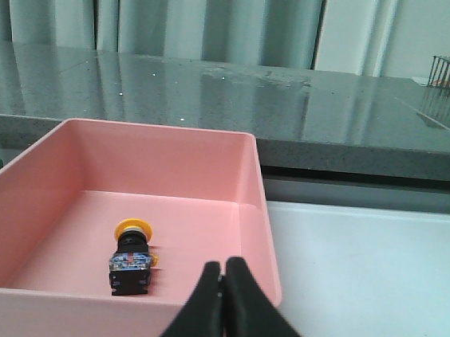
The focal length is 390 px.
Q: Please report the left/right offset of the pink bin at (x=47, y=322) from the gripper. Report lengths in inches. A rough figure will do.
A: Roughly 4 in left.
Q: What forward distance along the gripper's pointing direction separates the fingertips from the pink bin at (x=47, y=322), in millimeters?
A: Close to 87 mm.
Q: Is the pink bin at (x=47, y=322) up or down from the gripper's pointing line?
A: Move the gripper down.
